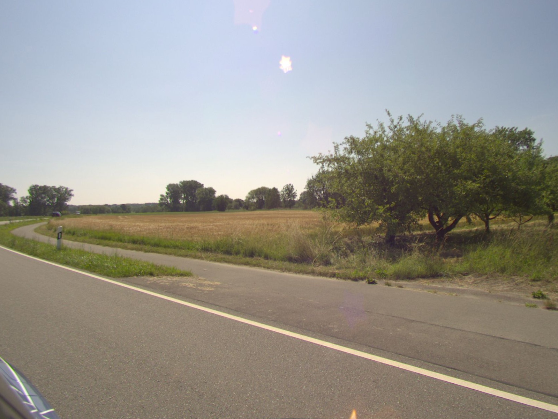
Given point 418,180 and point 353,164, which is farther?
point 353,164

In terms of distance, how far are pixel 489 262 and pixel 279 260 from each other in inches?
241

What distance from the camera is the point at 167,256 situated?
1436cm

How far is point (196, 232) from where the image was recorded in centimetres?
2208

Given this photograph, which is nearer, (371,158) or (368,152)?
(368,152)

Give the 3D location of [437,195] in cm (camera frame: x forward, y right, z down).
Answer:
(1324, 618, -54)

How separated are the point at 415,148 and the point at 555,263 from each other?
6426mm

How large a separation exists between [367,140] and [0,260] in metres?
14.3

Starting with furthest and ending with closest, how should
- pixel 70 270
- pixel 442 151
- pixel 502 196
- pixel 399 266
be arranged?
pixel 502 196 > pixel 442 151 > pixel 70 270 > pixel 399 266

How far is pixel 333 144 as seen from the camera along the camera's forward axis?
45.1ft

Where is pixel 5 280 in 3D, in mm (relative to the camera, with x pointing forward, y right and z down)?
(8431, -6369, 1615)

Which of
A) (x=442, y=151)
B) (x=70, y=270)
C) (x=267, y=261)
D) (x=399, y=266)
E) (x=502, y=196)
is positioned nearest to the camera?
(x=399, y=266)

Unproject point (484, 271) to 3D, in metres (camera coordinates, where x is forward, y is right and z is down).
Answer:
(8.87, 5.39, 1.58)

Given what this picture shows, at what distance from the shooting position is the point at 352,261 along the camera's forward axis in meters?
10.4

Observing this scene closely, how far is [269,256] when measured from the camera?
11.9 meters

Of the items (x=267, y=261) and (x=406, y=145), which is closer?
(x=267, y=261)

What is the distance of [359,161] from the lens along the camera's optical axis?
14.2m

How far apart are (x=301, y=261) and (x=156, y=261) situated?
5.54 metres

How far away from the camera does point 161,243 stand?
56.6ft

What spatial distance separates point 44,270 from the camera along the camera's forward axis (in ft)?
32.5

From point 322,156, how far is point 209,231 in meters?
10.9

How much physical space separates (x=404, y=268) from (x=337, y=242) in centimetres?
355

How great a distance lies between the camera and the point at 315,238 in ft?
40.2
